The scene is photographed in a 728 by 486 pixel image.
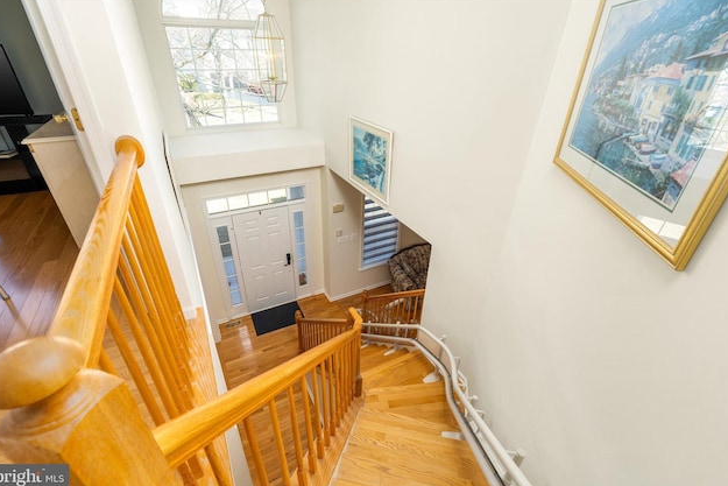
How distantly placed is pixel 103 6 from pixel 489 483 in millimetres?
2808

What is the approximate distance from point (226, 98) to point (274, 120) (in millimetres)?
783

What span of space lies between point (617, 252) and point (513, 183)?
40.9 inches

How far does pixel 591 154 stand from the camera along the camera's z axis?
136 cm

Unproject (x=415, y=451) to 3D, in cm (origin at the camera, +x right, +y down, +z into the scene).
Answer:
(32, 130, 213)

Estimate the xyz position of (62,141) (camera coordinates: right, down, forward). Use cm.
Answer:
(-167, -56, 186)

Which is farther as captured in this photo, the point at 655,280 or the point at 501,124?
the point at 501,124

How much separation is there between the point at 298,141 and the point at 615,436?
4.86m

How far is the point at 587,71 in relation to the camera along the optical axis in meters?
1.42

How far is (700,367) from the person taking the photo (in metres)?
0.87

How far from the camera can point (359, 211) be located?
5.77 meters

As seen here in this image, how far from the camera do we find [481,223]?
2.54 m

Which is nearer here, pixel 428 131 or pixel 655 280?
pixel 655 280

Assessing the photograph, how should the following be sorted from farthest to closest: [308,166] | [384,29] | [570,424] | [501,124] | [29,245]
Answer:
[308,166] > [384,29] > [29,245] > [501,124] > [570,424]

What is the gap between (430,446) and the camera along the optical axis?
2.17 metres

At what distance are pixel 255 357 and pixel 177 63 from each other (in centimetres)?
435

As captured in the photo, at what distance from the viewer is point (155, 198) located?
1770 millimetres

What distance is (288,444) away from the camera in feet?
11.9

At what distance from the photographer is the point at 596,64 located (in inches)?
53.4

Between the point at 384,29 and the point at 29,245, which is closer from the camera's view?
the point at 29,245

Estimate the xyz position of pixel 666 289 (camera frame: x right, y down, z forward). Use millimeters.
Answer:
(880, 135, 996)

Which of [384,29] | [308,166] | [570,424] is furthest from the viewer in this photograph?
[308,166]

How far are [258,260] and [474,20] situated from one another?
459 centimetres
